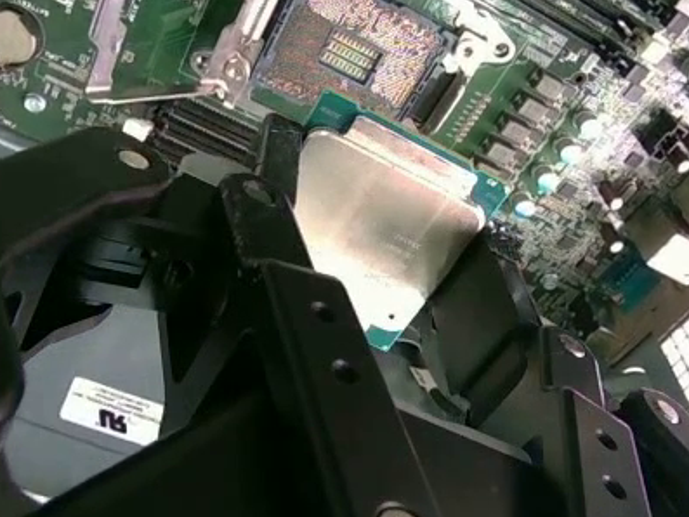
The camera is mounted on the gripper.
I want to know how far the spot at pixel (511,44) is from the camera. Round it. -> 25 cm
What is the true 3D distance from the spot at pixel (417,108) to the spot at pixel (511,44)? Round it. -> 4 cm
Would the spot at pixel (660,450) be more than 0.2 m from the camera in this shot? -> no
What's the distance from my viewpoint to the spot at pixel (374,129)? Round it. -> 14 cm
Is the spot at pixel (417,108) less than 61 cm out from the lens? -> yes
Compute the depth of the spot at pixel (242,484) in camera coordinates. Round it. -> 7 cm
